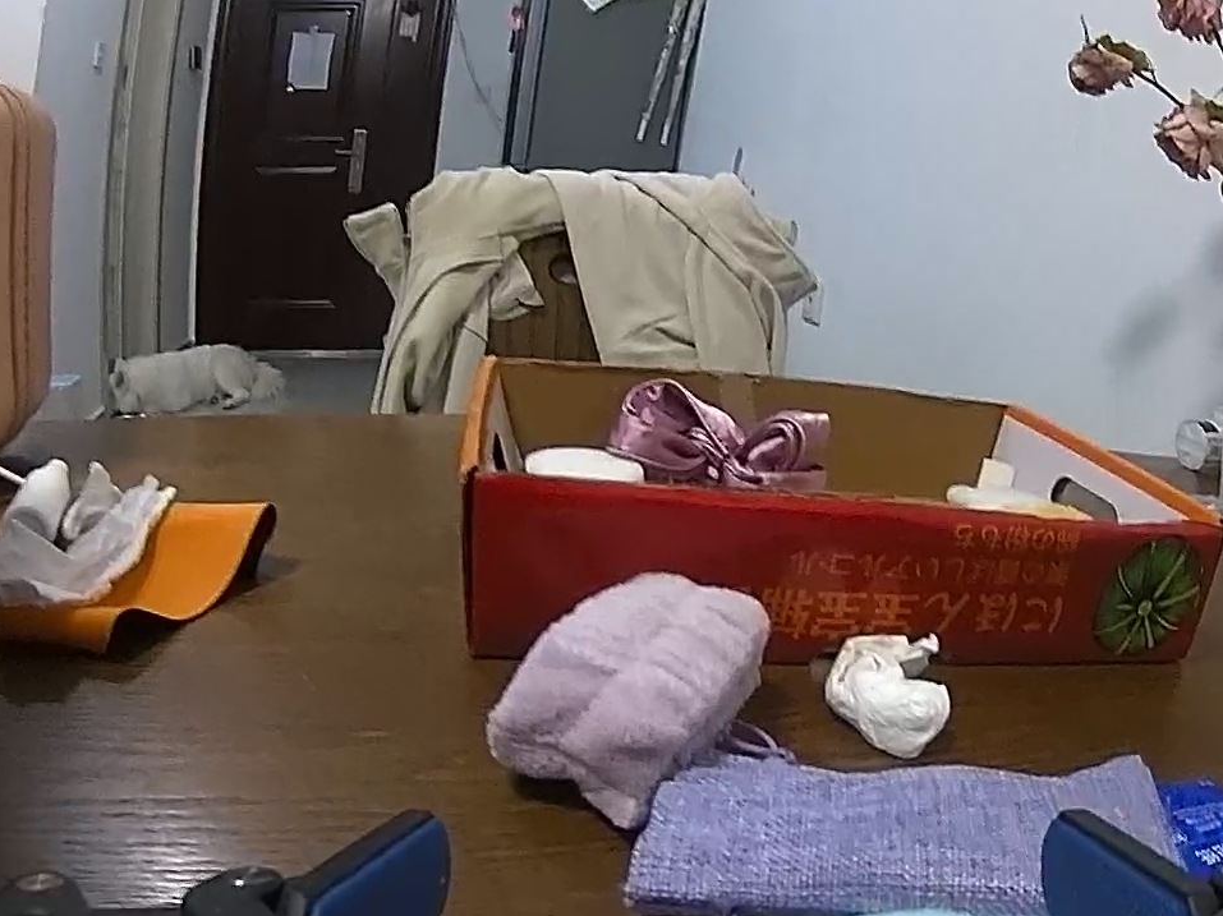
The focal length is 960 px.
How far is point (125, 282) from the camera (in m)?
3.143
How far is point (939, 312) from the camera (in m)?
1.558
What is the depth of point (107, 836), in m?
0.216
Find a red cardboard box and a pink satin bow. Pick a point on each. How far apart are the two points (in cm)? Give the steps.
Red cardboard box: at (869, 555), depth ≈ 35.7 cm
Pink satin bow: at (685, 438), depth ≈ 51.6 cm
Gap in the image plane ≈ 10.5 cm
Depth gap = 51.6 − 35.7 = 15.9 cm
Total distance = √(gap in the image plane² + depth gap²) = √(10.5² + 15.9²) = 19.1 cm
